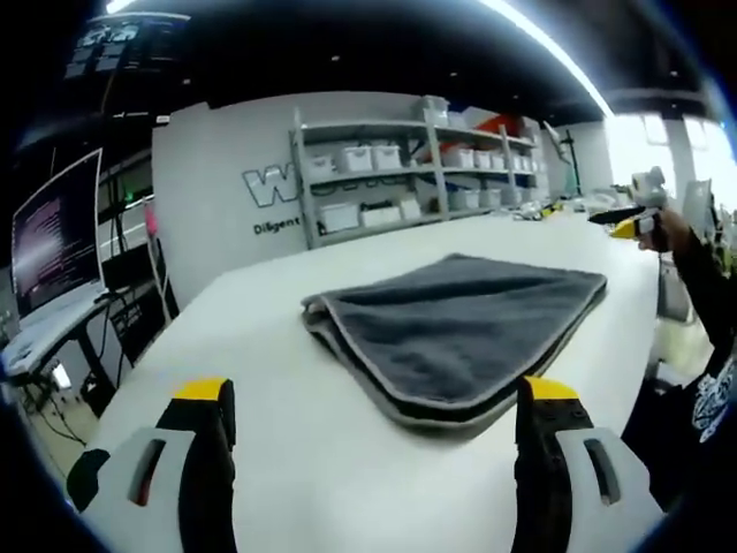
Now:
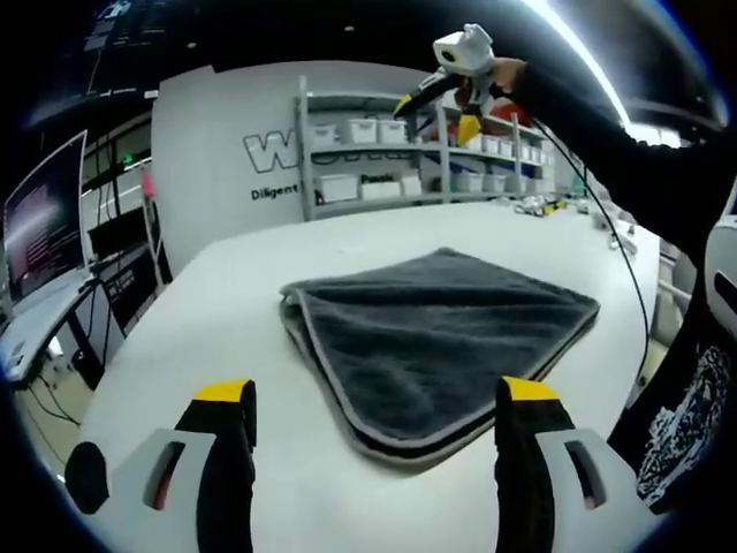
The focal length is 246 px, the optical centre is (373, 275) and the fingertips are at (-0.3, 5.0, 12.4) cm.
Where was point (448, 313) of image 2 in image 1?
[470, 301]
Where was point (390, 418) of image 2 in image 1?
[433, 388]
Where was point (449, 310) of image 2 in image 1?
[471, 299]
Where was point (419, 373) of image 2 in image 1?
[452, 351]
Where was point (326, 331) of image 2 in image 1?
[356, 327]
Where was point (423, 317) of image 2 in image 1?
[447, 307]
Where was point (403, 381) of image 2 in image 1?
[439, 359]
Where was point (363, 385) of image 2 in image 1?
[400, 366]
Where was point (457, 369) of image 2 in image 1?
[488, 343]
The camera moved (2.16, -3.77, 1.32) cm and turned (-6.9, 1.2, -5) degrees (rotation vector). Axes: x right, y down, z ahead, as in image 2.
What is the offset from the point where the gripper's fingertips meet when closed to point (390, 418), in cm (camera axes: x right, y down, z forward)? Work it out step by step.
In image 1: (433, 388)
Lens distortion: too large to triangulate
Depth by eye ≈ 15.6 cm
Right of the camera ≈ 1.3 cm
Down from the camera ≈ 10.4 cm
Offset = (right, down, depth) - fingertips = (1.3, 10.4, 15.6) - (-0.3, 5.0, 12.4) = (1.6, 5.4, 3.2) cm
Would the fingertips close on that exact spot? no
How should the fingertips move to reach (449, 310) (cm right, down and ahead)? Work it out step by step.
In image 1: (471, 299)
Lens distortion: small
Without the rotation = (471, 299) rotated by (6.9, -1.2, 5) degrees = (463, 277)
Parallax in y = 277 - 310 = -33 px
Pixels from centre = 277 - 275 = 2 px
Depth = (focal length · move down - pixels from centre · move ahead) / parallax = (246 · (-3.77) - 2 · 1.32) / (-33) = (-927.42 - 2.64) / (-33) = -930.06 / (-33) = 28.2 cm
Right of the camera ≈ 9.2 cm
Down from the camera ≈ 4.2 cm
Offset = (right, down, depth) - fingertips = (9.2, 4.2, 28.2) - (-0.3, 5.0, 12.4) = (9.5, -0.8, 15.8) cm
Would the fingertips close on that exact spot? no
